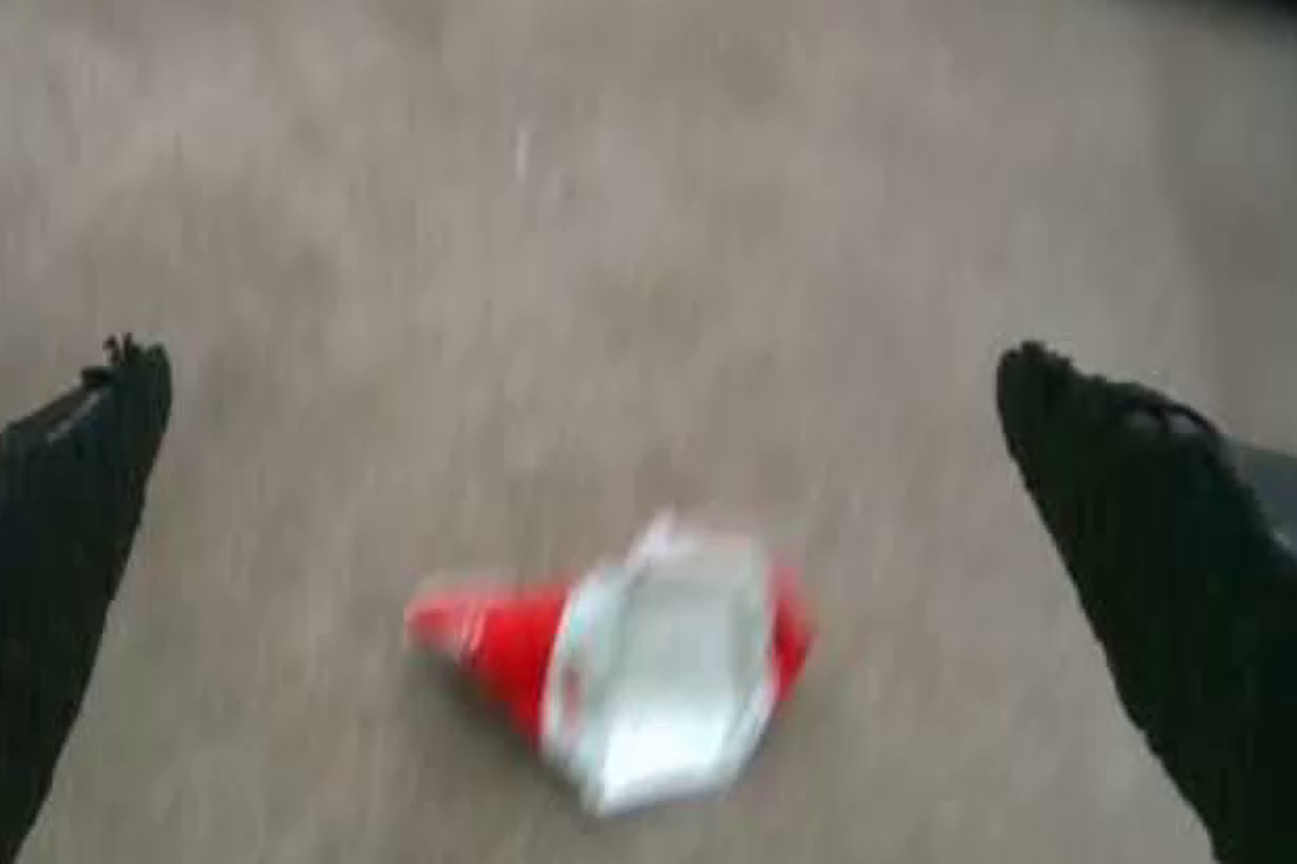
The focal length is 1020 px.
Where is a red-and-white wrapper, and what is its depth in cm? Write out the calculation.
Pixel: (647, 672)
Opposite edges: (505, 710), (807, 617)
Apparent size = sqrt((807 - 505)^2 + (710 - 617)^2) = 316 px
Physical size: about 12.7 cm
Depth = focal length * physical size / apparent size = 1020 * 12.7 / 316 = 41.0 cm
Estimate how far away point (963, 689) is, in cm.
43.9
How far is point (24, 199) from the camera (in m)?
0.584
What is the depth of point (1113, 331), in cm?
60.3
